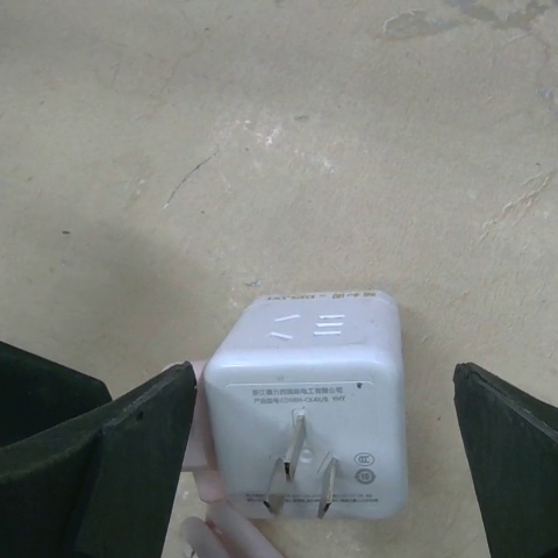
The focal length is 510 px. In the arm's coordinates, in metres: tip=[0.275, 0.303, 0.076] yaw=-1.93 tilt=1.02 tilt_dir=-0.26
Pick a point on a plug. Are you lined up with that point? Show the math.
Plug: pixel (302, 377)
Spot straight below the gripper: (325, 375)
Offset right in the image ≈ -0.004 m
Offset up in the image ≈ 0.000 m
Image right, in the arm's axes = (cos(yaw), sin(yaw)) = (cos(-1.93), sin(-1.93)) = (-0.352, -0.936)
Image up, in the arm's axes = (-sin(yaw), cos(yaw)) = (0.936, -0.352)
Move = offset right × image right + offset up × image up = -0.004 × (-0.352, -0.936) + 0.000 × (0.936, -0.352) = (0.001, 0.004) m
New position = tip + move = (0.275, 0.303) + (0.001, 0.004) = (0.276, 0.307) m
Length of the move = √(0.001² + 0.004²) = 0.004 m
Lined up (within 0.02 m)? 0.004 < 0.02, so yes
